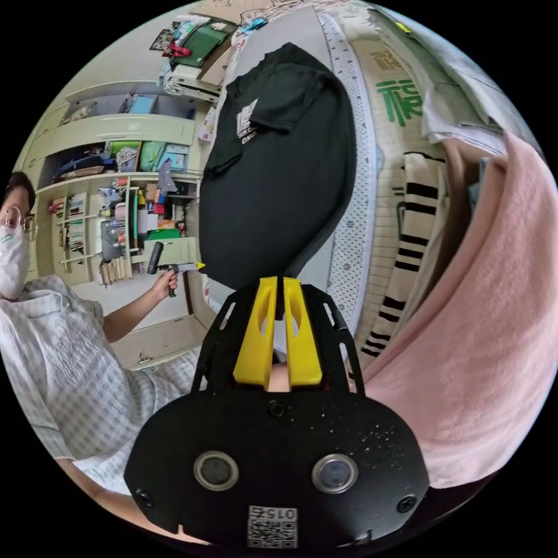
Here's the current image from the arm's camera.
the spot at pixel (x=190, y=309) camera depth (cm):
285.5
the spot at pixel (x=242, y=220) camera depth (cm):
36.0
the spot at pixel (x=190, y=329) camera depth (cm):
258.3
the spot at pixel (x=183, y=283) camera depth (cm):
261.5
the spot at pixel (x=288, y=397) camera depth (cm):
4.8
the spot at pixel (x=330, y=259) camera depth (cm):
25.0
the spot at pixel (x=288, y=397)–the spot at pixel (x=190, y=309) distance (cm):
332.5
